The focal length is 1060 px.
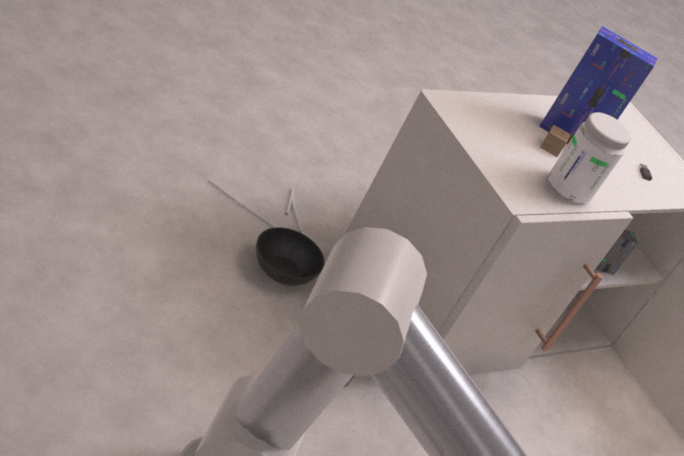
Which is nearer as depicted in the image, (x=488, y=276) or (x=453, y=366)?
(x=453, y=366)

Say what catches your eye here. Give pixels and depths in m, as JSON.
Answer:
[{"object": "plug", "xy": [645, 172], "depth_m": 1.624}]

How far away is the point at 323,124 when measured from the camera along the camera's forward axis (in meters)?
2.028

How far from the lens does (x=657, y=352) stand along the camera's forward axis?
178.0cm

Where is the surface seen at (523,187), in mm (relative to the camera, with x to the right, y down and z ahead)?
(250, -57, 1469)

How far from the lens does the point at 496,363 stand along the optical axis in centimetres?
167.3

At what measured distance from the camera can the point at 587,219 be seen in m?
1.473

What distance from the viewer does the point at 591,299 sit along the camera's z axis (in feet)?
6.196

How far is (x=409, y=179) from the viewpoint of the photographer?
5.207 feet

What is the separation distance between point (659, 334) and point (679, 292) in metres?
0.084

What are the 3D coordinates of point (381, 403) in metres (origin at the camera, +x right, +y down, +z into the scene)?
(0.057, 0.255, 1.544)

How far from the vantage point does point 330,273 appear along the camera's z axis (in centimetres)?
106.7

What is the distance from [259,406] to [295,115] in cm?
93.2

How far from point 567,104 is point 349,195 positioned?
46.4cm

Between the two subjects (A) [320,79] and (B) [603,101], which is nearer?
(B) [603,101]

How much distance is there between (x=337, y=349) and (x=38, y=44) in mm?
1050

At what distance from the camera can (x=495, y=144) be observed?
152.7 cm

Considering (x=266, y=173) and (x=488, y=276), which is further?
(x=266, y=173)
